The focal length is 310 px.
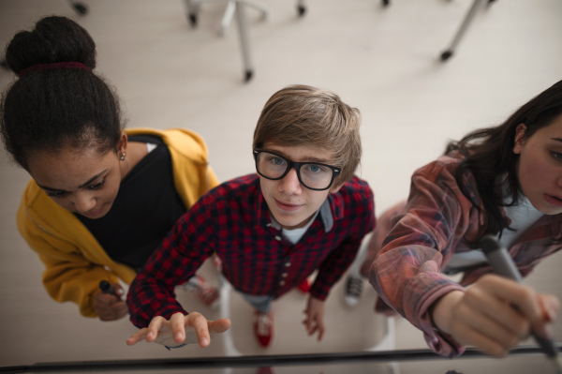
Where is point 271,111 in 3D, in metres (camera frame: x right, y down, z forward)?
(-0.02, -0.15, 0.60)

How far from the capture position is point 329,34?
6.07 feet

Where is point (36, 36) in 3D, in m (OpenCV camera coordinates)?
(-0.45, -0.28, 0.57)

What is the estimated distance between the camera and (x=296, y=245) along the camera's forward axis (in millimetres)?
813

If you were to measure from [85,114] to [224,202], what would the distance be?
13.1 inches

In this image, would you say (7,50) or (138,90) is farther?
(138,90)

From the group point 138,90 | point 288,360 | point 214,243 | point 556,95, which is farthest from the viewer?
point 138,90

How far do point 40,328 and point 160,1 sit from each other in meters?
1.83

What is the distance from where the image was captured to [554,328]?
323 mm

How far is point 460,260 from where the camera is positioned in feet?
2.70

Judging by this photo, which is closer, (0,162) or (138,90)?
(0,162)

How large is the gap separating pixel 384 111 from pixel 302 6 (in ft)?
2.93

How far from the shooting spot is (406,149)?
143cm

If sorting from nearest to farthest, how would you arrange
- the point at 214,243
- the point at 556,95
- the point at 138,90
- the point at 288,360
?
1. the point at 556,95
2. the point at 288,360
3. the point at 214,243
4. the point at 138,90

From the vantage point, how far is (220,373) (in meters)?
0.65

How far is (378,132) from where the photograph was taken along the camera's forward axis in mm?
1502

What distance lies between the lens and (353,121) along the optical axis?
63 centimetres

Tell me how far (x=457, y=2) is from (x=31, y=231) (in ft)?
7.84

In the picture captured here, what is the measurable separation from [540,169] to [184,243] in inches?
29.0

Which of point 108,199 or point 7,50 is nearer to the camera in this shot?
point 7,50

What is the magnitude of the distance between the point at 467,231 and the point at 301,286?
83cm

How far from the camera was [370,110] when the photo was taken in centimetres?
156

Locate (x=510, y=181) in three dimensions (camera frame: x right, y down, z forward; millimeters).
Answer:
(464, -11, 627)
